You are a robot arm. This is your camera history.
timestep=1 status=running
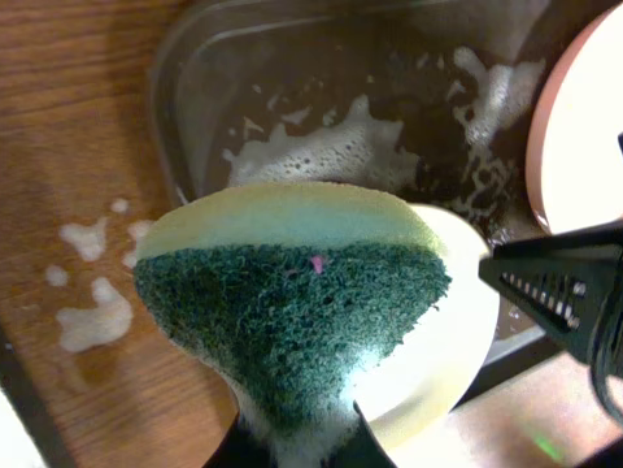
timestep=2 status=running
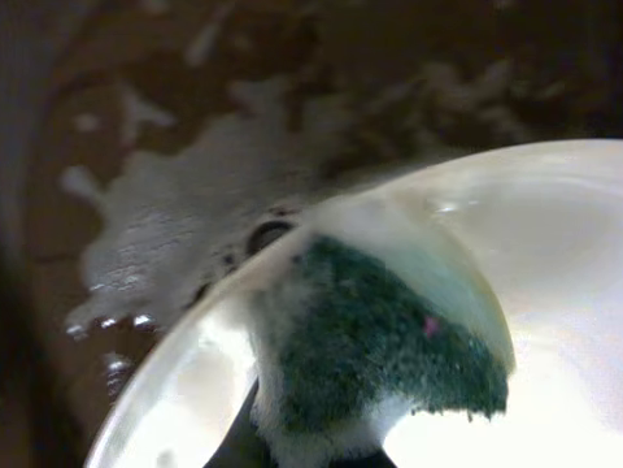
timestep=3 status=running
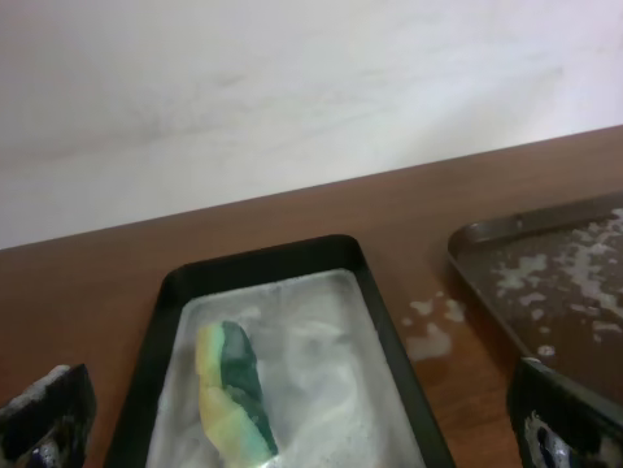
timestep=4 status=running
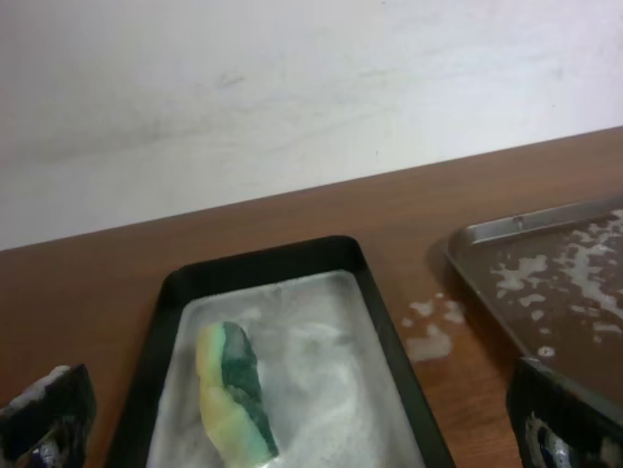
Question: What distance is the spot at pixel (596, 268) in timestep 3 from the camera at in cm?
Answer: About 36.9 centimetres.

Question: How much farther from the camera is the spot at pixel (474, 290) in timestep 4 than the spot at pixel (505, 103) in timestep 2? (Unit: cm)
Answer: 27.2 centimetres.

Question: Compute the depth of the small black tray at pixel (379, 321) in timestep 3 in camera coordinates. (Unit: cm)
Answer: About 33.6 centimetres.

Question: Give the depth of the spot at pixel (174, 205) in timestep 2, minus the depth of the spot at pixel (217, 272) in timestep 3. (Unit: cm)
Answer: -33.2 centimetres.

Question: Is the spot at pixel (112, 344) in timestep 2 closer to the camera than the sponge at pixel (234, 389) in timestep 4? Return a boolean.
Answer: True

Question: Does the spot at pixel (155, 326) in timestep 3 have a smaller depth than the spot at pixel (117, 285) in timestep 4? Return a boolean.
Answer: True

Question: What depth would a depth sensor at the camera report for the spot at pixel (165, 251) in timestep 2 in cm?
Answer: About 8.5 centimetres.

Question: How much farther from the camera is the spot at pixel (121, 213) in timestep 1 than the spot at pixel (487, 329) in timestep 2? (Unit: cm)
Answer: 10.6 centimetres.

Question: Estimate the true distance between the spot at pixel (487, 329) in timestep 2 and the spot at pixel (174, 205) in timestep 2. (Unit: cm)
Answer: About 7.4 centimetres.

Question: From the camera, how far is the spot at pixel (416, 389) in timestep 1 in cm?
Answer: About 32.3 centimetres.

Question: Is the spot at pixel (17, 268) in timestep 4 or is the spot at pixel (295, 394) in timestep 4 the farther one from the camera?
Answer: The spot at pixel (17, 268) in timestep 4.

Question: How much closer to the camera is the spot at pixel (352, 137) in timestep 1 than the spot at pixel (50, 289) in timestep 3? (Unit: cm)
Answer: 25.7 centimetres.

